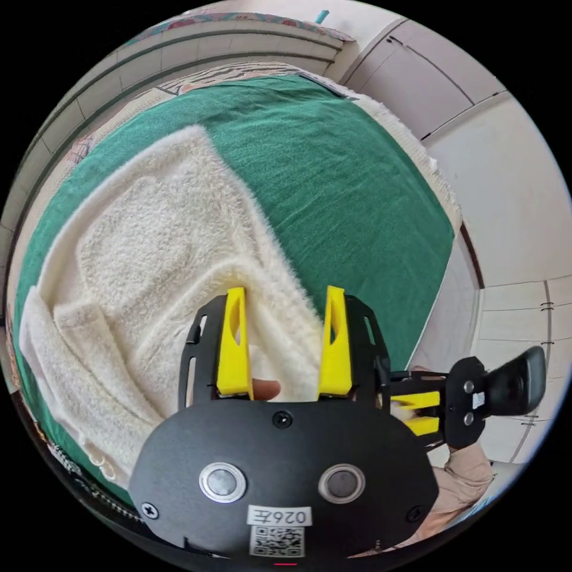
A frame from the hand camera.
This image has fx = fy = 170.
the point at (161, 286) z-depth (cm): 13.2
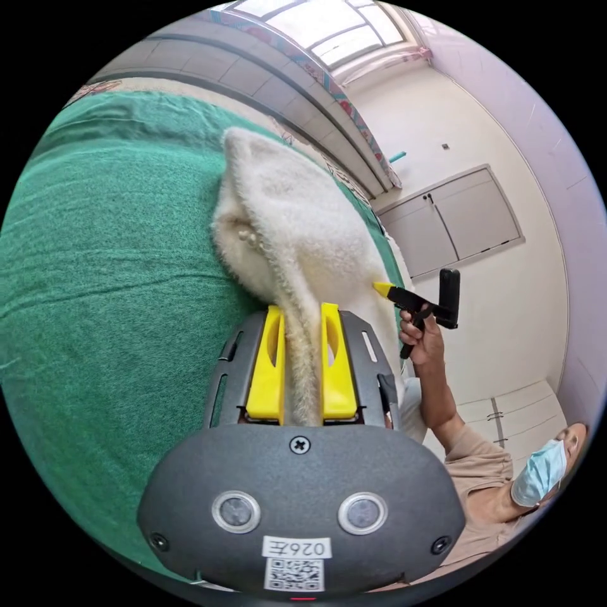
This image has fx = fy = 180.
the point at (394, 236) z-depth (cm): 204.7
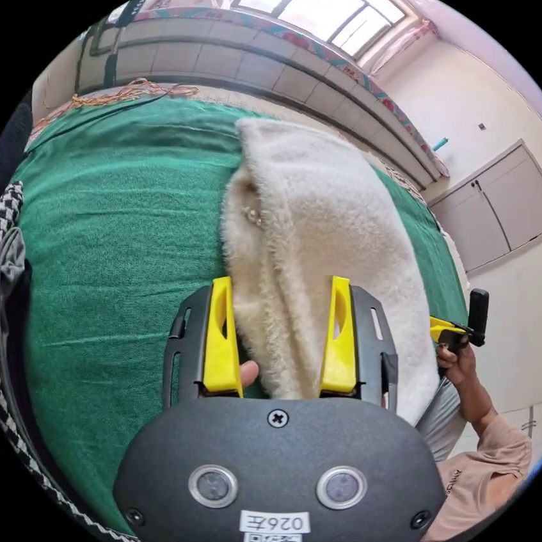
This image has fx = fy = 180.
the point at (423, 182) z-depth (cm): 154.9
